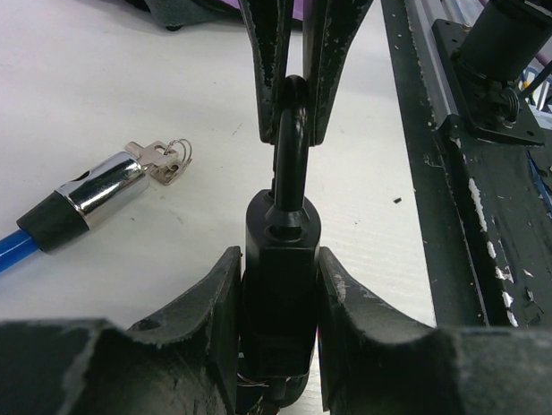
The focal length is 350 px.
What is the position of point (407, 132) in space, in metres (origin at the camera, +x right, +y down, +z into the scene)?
(0.118, -0.068, 0.310)

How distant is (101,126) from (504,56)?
33.4 cm

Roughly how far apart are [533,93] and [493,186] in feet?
0.61

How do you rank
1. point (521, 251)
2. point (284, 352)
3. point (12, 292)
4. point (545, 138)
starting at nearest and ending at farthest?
point (284, 352)
point (12, 292)
point (521, 251)
point (545, 138)

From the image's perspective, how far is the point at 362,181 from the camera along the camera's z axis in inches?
9.42

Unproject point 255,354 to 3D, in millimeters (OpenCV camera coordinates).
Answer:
(-5, 34, 82)

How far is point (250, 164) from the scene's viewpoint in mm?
230

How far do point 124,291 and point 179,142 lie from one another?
10.4 cm

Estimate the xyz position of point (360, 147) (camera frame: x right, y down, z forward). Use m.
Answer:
(0.063, -0.045, 0.259)

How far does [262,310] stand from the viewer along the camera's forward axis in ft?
0.34

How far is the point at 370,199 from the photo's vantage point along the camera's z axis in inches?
9.09

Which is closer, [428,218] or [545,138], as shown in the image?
[428,218]

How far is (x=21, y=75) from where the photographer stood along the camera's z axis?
0.796 feet

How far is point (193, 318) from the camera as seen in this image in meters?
0.08

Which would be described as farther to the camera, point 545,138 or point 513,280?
point 545,138

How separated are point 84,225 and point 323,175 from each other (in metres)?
0.14

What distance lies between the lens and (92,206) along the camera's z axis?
17.1 centimetres

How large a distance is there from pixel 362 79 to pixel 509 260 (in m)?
0.19

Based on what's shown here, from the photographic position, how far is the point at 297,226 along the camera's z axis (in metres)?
0.11

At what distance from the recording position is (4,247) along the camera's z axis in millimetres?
156

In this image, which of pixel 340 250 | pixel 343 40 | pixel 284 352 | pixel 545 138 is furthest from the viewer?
pixel 545 138

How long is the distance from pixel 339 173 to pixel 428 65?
0.22 metres

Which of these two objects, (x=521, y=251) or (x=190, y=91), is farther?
(x=190, y=91)
